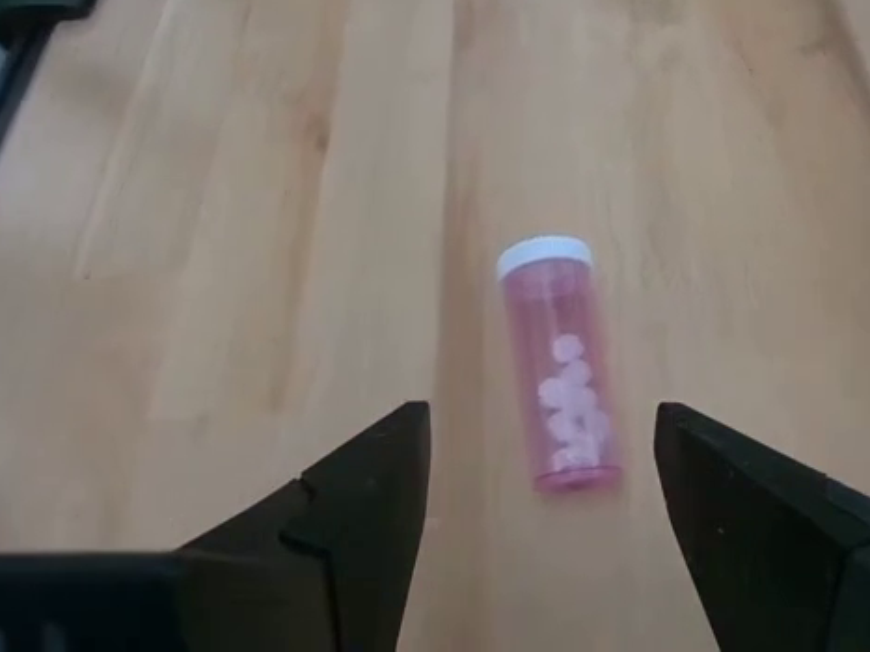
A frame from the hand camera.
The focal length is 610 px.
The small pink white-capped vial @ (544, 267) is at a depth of 16 cm.
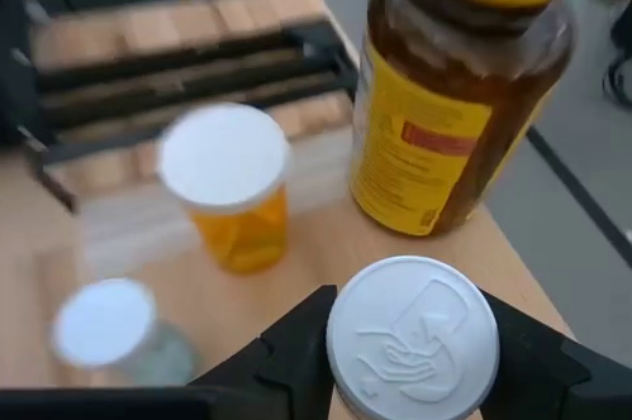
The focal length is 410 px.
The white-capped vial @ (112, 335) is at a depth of 11 cm.
